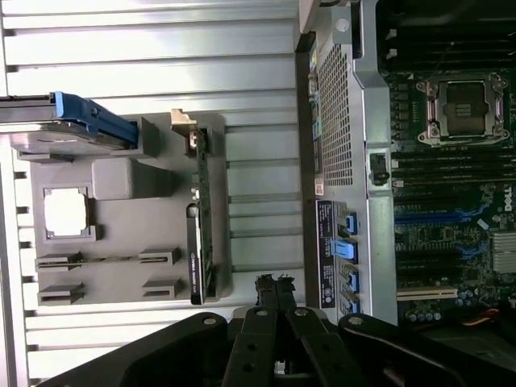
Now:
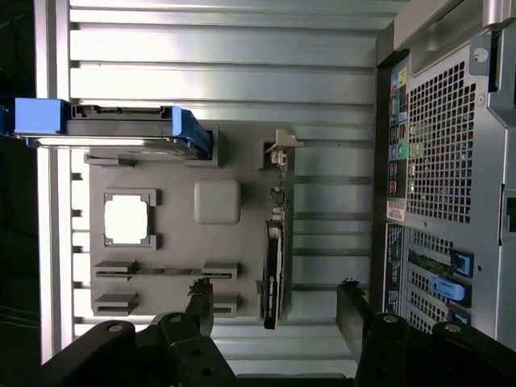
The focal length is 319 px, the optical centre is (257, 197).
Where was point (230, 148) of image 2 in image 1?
[161, 138]
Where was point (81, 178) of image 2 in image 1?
[25, 177]
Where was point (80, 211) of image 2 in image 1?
[26, 208]
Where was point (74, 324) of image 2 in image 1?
[25, 317]
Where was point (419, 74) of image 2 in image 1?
[322, 53]
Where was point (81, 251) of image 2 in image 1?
[29, 246]
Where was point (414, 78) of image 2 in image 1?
[320, 58]
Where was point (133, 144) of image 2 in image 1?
[32, 130]
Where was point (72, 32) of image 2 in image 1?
[6, 38]
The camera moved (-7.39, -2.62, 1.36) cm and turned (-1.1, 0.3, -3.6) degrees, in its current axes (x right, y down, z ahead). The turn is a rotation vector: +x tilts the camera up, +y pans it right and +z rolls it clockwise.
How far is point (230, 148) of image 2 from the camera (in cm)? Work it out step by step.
In image 1: (161, 138)
Lens distortion: small
With the camera's turn undone = (161, 138) rotated by (1.1, -0.3, 3.6) degrees = (163, 126)
Disparity in x = 163 - 230 = -67 px
Pixels from centre = 163 - 257 = -94 px
Depth = (focal length * move right - pixels from centre * move ahead) / disparity = (319 * (-7.39) - (-94) * 1.36) / (-67) = (-2357.41 - (-127.84)) / (-67) = -2229.57 / (-67) = 33.3 cm
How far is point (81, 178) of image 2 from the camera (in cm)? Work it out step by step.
In image 1: (25, 177)
Lens distortion: small
With the camera's turn undone = (25, 177) rotated by (1.1, -0.3, 3.6) degrees = (24, 156)
Disparity in x = 24 - 81 = -57 px
Pixels from centre = 24 - 257 = -233 px
Depth = (focal length * move right - pixels from centre * move ahead) / disparity = (319 * (-7.39) - (-233) * 1.36) / (-57) = (-2357.41 - (-316.88)) / (-57) = -2040.53 / (-57) = 35.8 cm
